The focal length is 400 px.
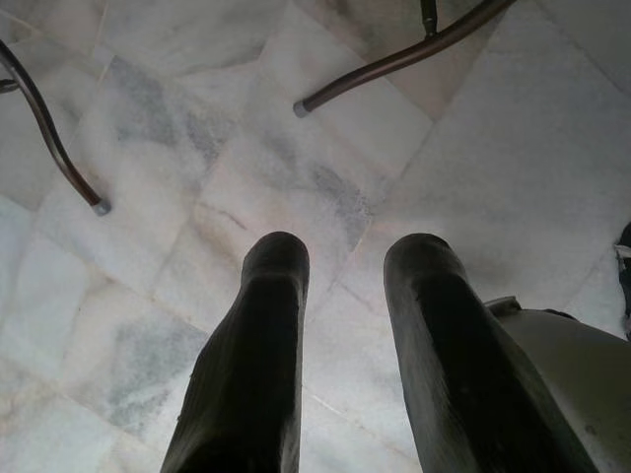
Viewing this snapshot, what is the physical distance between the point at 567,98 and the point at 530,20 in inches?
5.09

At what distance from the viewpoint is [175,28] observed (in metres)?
0.69

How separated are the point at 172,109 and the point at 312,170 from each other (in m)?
0.27

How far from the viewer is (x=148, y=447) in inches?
28.95

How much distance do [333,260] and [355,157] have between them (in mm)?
172

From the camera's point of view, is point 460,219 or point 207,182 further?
point 207,182

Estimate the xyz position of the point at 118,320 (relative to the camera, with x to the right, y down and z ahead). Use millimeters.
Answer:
(-362, 154, 733)

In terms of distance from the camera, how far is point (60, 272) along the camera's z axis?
2.461 ft

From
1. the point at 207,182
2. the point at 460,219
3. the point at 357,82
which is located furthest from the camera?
the point at 207,182

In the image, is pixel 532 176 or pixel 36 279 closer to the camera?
pixel 532 176

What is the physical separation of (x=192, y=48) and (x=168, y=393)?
0.61m

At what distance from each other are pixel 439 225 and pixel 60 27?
2.488 ft

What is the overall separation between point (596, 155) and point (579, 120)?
0.191 feet

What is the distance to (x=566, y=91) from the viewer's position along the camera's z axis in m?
0.60

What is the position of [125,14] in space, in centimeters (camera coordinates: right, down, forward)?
(-33.7, -39.1, 70.4)

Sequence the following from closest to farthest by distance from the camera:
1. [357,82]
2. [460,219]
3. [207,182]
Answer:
[357,82], [460,219], [207,182]

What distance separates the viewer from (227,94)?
681 millimetres

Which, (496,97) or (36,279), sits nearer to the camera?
(496,97)

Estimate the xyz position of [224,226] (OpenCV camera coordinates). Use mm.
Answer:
(-160, -17, 692)

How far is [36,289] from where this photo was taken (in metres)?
0.76

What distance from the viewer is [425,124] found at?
0.63m

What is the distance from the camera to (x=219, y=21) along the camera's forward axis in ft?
2.21

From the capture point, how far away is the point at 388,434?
66.3 cm
